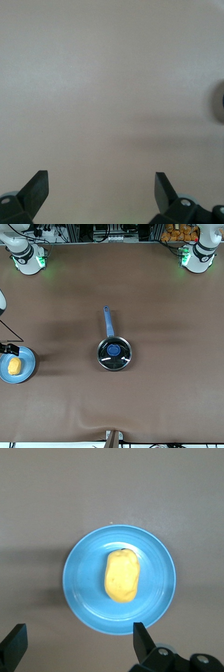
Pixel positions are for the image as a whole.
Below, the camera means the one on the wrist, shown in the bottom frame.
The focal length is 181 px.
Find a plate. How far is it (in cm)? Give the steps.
Position in the image: (82, 583)
Edge pixels: (66, 600), (172, 559)
Size in the image = √((172 - 66)² + (600 - 559)²) = 114 px
Actual size ≈ 19.9 cm
Depth = focal length · actual size / size in the image = 181 · 19.9 / 114 = 31.6 cm
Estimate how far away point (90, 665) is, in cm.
35.7
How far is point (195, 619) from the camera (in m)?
0.338
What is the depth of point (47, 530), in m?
0.334
